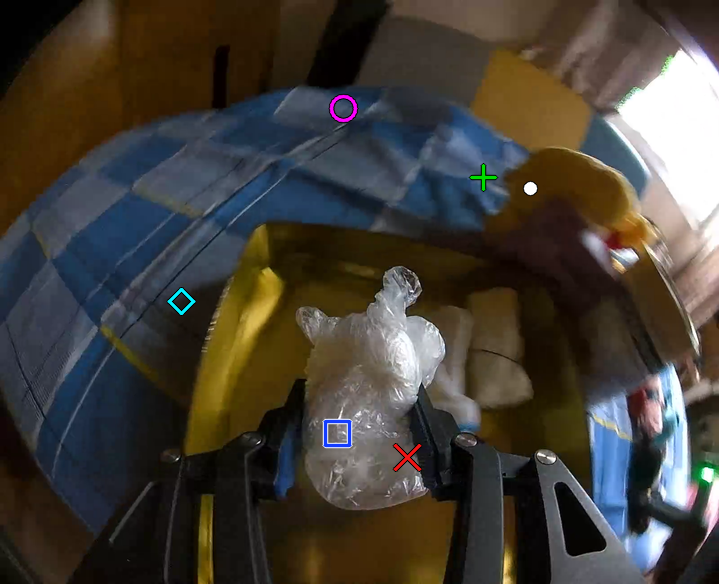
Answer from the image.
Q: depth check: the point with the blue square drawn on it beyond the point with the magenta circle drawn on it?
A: no
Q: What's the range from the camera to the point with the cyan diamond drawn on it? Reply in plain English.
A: Estimated at 0.199 metres.
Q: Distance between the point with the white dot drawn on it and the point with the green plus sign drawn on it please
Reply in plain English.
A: Approximately 0.182 metres.
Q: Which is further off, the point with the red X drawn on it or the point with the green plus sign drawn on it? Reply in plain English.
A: The point with the green plus sign drawn on it is the more distant one.
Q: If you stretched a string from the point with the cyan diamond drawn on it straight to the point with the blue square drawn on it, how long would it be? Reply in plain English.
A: My estimate is 0.184 metres.
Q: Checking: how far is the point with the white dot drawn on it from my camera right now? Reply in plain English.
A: Roughly 0.247 metres from the viewpoint.
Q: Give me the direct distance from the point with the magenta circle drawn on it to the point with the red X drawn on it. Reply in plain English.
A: roughly 0.625 metres
